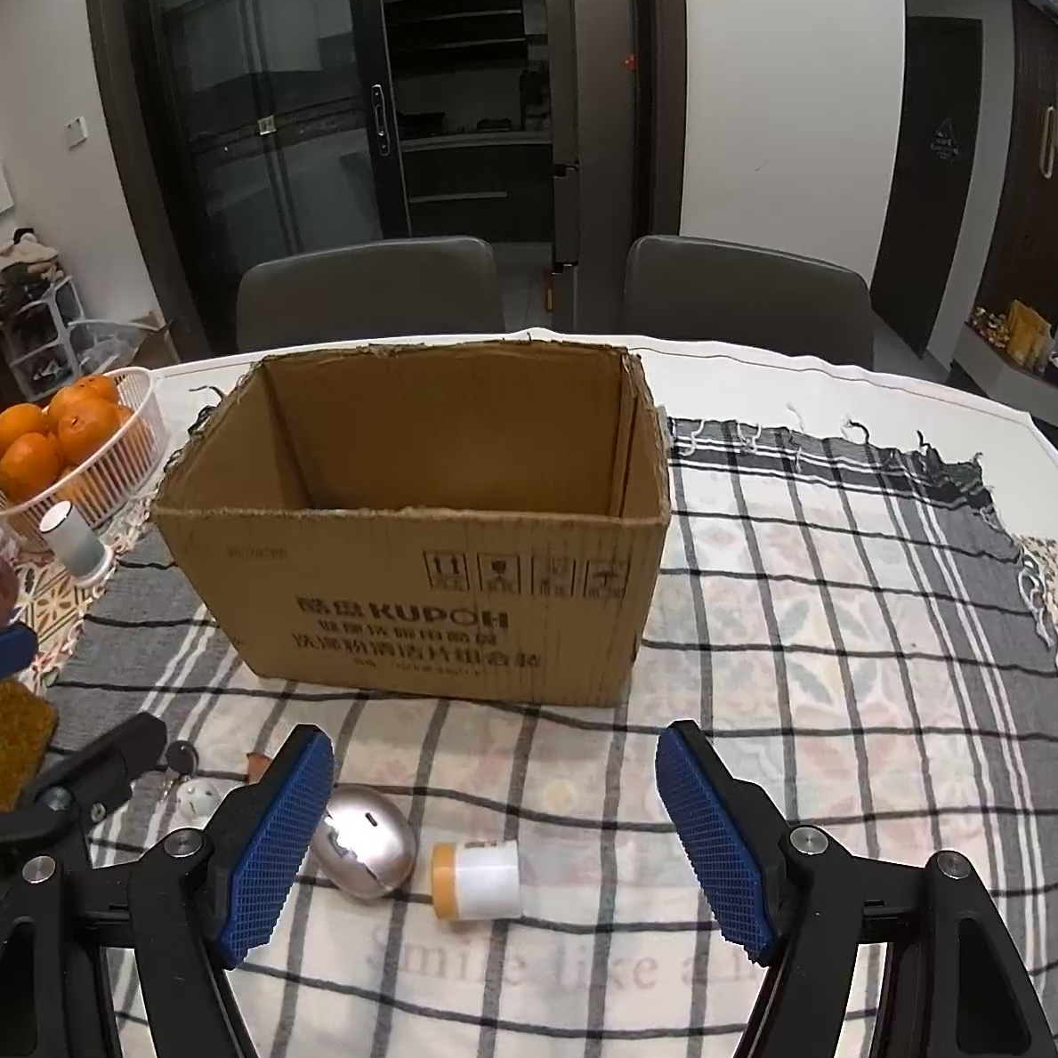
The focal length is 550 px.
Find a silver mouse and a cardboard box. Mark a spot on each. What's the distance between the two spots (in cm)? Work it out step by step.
Silver mouse: at (362, 843), depth: about 24.2 cm
Cardboard box: at (451, 522), depth: about 20.0 cm
Offset across the image: about 15.6 cm
Depth offset = 24.2 - 20.0 = 4.2 cm
Distance = sqrt(offset across the image^2 + depth offset^2) = sqrt(15.6^2 + 4.2^2) = 16.2 cm
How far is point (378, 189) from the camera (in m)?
1.186
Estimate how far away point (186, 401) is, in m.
0.591
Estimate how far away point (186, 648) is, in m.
0.354
